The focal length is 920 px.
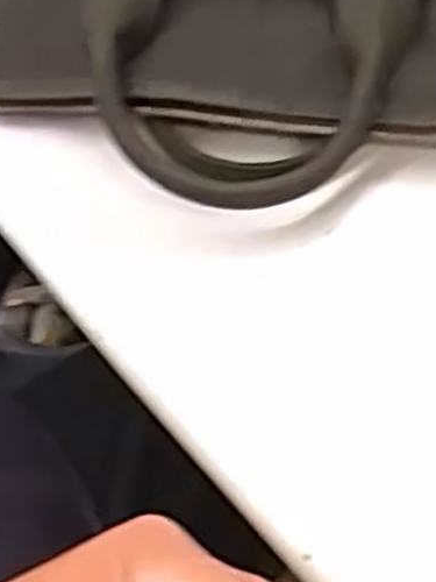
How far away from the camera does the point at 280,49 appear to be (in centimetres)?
39.4

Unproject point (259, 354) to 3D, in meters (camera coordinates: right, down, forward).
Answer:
(0.016, 0.024, 0.347)

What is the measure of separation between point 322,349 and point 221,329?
0.128ft

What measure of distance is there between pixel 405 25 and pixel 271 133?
0.075 metres

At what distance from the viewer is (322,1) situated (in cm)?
38.4

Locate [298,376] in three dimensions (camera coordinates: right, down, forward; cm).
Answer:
(3.0, 3.2, 34.4)

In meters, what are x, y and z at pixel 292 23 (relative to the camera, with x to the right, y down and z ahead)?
(0.032, -0.116, 0.390)

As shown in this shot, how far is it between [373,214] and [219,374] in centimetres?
9.0

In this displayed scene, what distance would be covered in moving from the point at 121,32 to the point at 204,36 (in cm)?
3.9

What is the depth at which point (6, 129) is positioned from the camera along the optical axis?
0.396 metres

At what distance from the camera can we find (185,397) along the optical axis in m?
0.340

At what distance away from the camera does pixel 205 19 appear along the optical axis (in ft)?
1.289

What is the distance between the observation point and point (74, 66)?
1.220 feet

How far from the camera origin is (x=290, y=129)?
0.371 meters

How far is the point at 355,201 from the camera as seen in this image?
1.215ft

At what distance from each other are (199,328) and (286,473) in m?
0.063

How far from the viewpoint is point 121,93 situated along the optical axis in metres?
0.375
